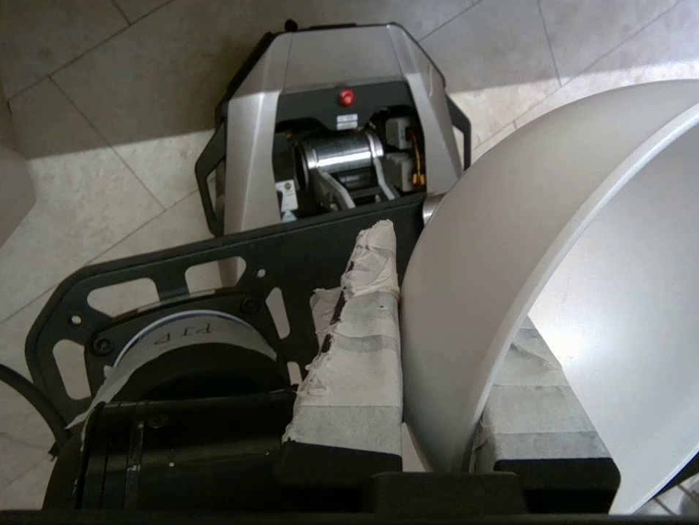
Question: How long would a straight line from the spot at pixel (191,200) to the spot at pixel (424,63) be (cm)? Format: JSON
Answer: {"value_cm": 59.2}

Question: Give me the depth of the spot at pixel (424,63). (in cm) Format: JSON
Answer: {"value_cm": 91.3}

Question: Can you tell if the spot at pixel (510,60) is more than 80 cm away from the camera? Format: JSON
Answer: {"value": true}

